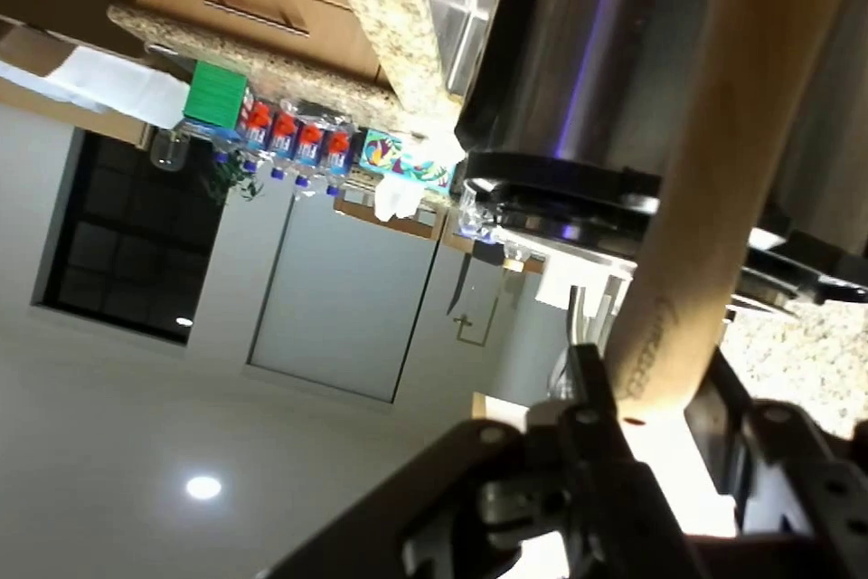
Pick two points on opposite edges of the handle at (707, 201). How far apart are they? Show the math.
True size ≈ 2.1 cm
Edges: (662, 185), (757, 219)
Size in the image = √((757 − 662)² + (219 − 185)²) = 101 px
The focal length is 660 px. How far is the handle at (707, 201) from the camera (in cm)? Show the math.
Distance from the camera = focal length × true size ÷ size in the image = 660 × 2.1 ÷ 101 = 13.7 cm
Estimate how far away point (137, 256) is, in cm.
503.9
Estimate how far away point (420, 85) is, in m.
1.026
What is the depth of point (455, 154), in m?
1.582
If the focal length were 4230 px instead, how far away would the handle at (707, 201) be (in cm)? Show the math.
Distance from the camera = focal length × true size ÷ size in the image = 4230 × 2.1 ÷ 101 = 88.0 cm
